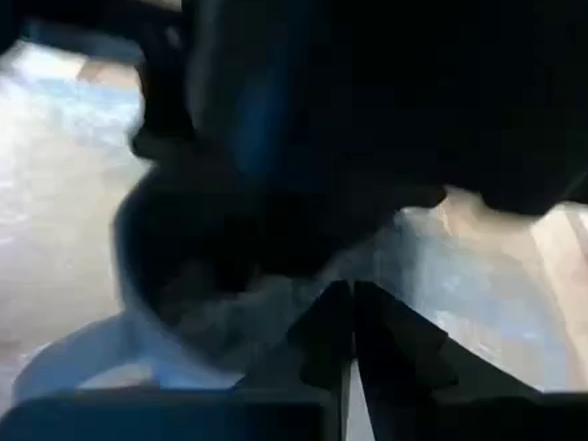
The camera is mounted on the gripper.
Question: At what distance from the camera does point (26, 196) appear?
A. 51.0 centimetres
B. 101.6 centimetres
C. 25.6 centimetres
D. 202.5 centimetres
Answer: C

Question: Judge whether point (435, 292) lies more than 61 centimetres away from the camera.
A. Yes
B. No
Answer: B

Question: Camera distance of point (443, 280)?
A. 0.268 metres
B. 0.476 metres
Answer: A

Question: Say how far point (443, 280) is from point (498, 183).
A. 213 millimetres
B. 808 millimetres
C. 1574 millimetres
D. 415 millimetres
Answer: A

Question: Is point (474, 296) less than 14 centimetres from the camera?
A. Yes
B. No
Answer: B

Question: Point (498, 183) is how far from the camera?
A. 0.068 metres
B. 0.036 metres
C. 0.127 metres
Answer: A

